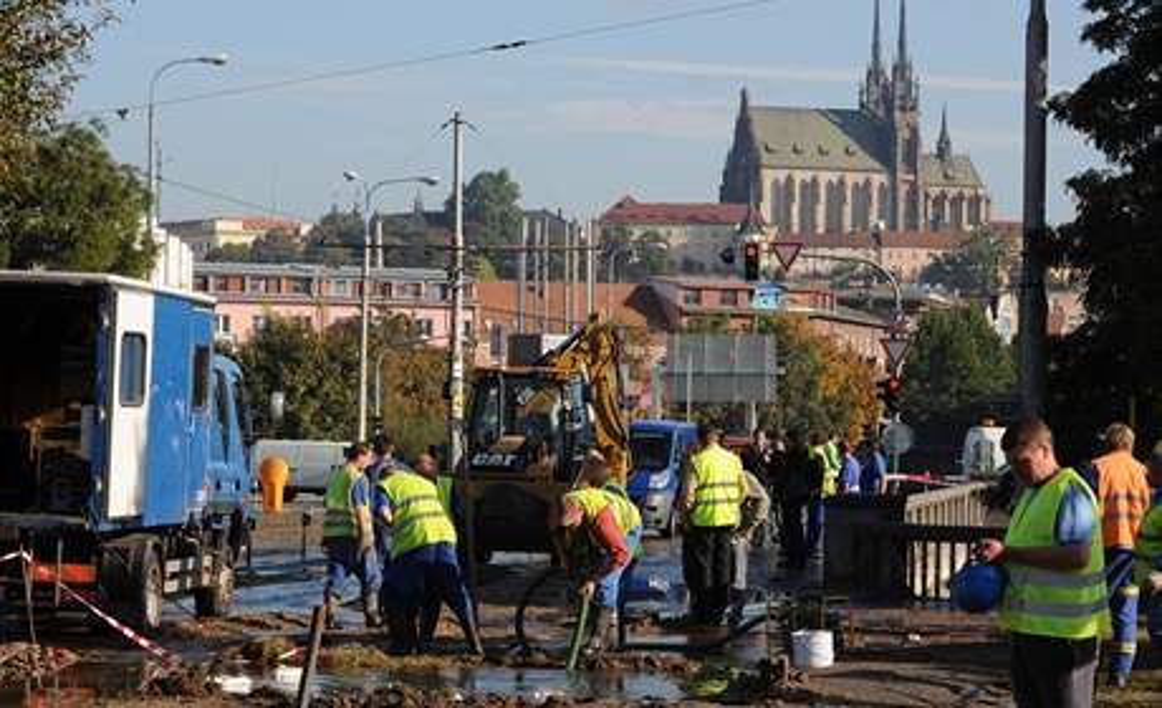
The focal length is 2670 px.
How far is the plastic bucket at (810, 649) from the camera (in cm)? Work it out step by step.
Endpoints: (791, 649), (834, 649)
Real size ≈ 31.4 cm
Size in pixels = 834 - 791 = 43 px
Distance from the camera = focal length × real size / size in pixels = 2670 × 31.4 / 43 = 1949.7 cm
